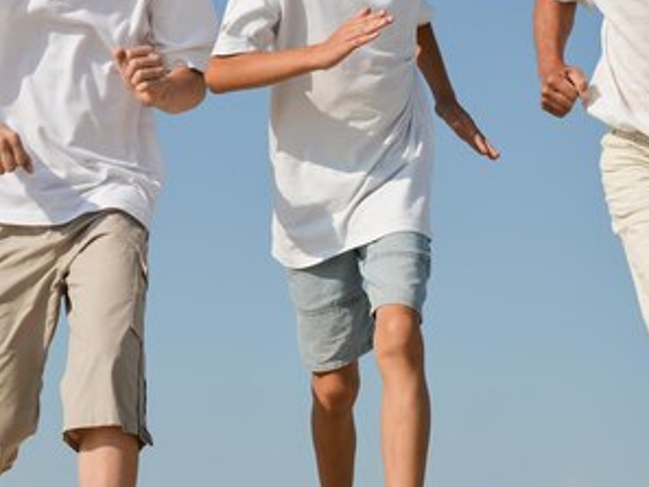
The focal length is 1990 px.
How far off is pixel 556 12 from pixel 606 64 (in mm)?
286

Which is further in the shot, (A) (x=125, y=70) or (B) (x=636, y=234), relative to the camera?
(B) (x=636, y=234)

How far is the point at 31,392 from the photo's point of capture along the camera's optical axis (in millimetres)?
6662

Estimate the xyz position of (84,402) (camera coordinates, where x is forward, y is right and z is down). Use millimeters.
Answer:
(6268, -759, 504)

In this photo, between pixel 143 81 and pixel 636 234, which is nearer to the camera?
pixel 143 81

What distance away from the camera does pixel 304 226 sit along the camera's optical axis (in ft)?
23.4

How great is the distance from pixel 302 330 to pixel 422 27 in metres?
1.23

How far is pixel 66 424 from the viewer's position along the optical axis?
6.33m

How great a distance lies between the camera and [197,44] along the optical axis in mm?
6576

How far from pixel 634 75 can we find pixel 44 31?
232 cm

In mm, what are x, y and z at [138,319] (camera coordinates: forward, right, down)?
(6391, -598, 246)

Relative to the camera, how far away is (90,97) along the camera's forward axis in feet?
21.1

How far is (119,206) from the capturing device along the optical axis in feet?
21.0

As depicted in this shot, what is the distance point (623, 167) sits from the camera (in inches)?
299

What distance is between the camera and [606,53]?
302 inches

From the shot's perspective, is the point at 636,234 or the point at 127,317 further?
the point at 636,234

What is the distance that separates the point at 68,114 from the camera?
21.1ft

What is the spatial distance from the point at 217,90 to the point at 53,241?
0.84 m

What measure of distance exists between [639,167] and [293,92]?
4.54 ft

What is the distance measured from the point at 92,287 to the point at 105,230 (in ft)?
0.64

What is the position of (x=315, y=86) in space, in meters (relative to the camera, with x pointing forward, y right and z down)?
(7.07, -0.03, -0.56)
